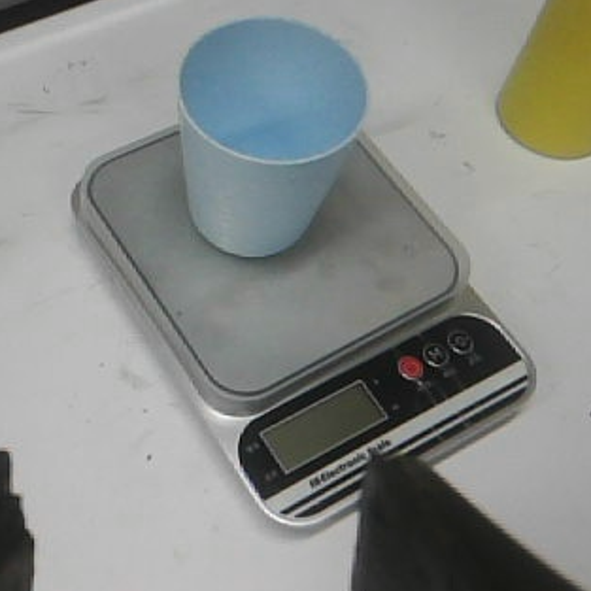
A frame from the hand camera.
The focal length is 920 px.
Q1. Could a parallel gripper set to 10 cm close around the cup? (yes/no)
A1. Yes

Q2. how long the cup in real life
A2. 9.9 cm

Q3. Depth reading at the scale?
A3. 40.0 cm

